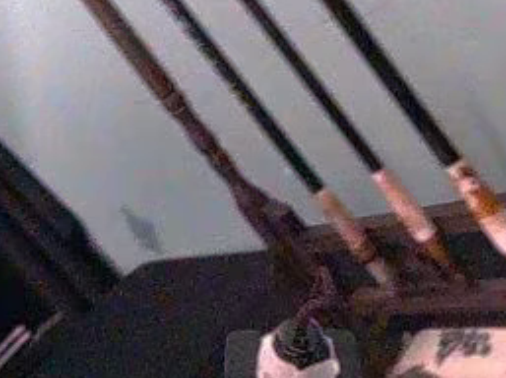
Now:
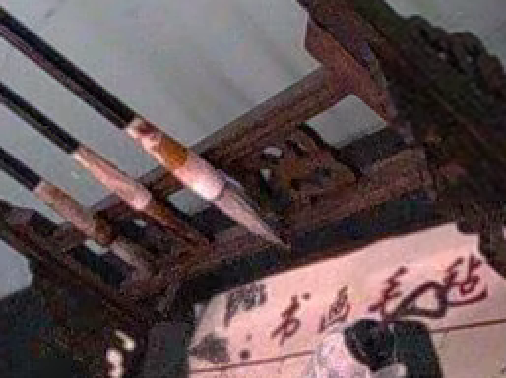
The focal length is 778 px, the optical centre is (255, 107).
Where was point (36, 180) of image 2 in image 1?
[319, 185]
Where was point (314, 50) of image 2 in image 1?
out of view
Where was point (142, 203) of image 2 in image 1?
[426, 236]
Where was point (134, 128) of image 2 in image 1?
[457, 170]
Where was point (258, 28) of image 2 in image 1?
out of view
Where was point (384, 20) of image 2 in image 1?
out of view
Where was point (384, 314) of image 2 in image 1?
out of view
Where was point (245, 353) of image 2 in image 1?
out of view
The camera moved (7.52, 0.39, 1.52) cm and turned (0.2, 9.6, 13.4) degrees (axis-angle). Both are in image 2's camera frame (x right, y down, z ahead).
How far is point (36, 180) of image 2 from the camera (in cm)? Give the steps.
In image 1: (319, 185)
Lens distortion: small
Corrected for the turn = (319, 185) rotated by (-0.2, -9.6, -13.4) degrees = (206, 186)
Disparity in x = 206 - 36 = 170 px
Pixels from centre = 206 - 255 = -49 px
Depth = (focal length · move right - pixels from centre · move ahead) / disparity = (778 · 7.52 - (-49) · 1.52) / 170 = (5850.56 - (-74.48)) / 170 = 5925.04 / 170 = 34.9 cm
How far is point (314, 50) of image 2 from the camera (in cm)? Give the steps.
In image 1: out of view, so can't triangulate
Depth ≈ 24.4 cm
